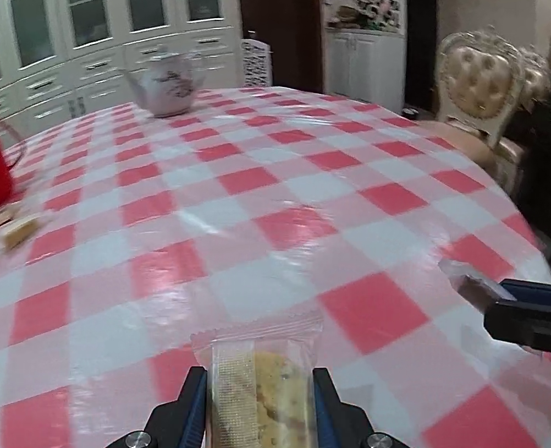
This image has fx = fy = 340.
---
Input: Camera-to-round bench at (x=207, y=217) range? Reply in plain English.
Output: Close to 31.0 centimeters.
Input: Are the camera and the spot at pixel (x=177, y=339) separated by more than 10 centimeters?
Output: yes
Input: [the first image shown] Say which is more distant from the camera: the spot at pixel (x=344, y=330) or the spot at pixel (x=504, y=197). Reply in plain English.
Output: Farther: the spot at pixel (x=504, y=197)
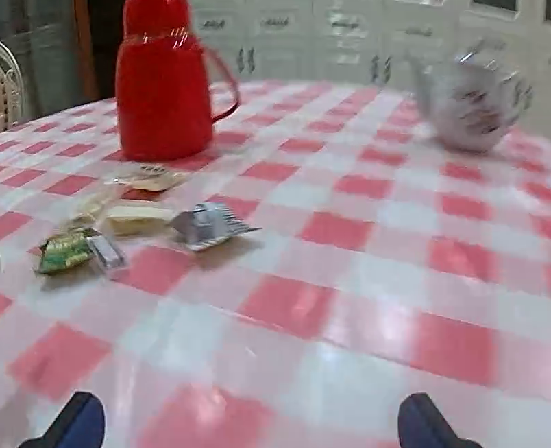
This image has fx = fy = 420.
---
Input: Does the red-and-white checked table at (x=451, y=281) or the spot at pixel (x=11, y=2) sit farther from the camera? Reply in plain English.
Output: I think the spot at pixel (x=11, y=2).
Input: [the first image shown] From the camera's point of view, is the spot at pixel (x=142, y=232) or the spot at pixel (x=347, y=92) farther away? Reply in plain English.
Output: The spot at pixel (x=347, y=92) is further away.
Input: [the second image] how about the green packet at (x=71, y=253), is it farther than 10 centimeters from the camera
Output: yes
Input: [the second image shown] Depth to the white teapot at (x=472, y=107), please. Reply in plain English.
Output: The camera is 53.5 centimeters from the white teapot at (x=472, y=107).
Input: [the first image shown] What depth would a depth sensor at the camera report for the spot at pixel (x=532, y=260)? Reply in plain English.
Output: About 24.0 centimeters from the camera.
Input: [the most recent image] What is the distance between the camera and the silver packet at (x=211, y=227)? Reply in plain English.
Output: The depth is 33.1 centimeters.
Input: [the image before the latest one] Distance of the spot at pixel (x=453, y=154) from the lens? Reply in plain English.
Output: Its depth is about 44.5 centimeters.
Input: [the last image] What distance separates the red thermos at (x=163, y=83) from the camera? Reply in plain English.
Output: Estimated at 50.6 centimeters.
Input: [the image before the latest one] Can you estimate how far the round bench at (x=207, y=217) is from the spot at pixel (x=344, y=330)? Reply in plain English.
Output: Around 17.2 centimeters, point to point.
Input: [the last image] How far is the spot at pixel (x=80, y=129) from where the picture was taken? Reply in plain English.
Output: I'd estimate 74.1 centimeters.
